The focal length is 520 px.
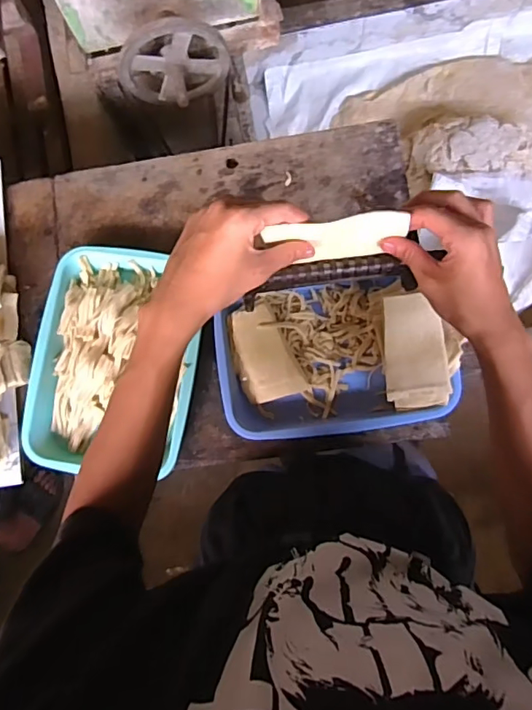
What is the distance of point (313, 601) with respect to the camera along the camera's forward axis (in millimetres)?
368

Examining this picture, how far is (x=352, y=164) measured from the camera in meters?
0.763

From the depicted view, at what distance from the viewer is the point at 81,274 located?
74.5 cm

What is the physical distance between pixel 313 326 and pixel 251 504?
0.846 feet

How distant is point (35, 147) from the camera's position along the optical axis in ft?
4.056

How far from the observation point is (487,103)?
1.592 metres

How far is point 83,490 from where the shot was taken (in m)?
0.427

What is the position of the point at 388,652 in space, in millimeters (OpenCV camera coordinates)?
(74, 181, 314)

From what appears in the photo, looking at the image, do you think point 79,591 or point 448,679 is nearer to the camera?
point 448,679

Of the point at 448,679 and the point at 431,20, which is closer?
the point at 448,679

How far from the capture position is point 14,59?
1.246m

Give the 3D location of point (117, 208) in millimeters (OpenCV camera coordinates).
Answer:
(-223, -219, 774)

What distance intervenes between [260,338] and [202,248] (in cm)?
30.9

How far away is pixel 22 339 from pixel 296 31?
4.279ft

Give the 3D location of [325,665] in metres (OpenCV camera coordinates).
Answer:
(0.034, 0.178, 0.296)

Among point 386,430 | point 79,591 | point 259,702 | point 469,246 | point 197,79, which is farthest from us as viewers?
point 197,79

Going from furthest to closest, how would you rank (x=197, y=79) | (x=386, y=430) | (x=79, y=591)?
(x=197, y=79)
(x=386, y=430)
(x=79, y=591)

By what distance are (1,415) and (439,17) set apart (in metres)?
1.657

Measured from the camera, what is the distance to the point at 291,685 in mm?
279

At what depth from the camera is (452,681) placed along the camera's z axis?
0.921 ft

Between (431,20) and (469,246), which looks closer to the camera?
(469,246)

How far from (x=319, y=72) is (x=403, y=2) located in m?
0.300

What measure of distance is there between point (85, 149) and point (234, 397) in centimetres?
68.5
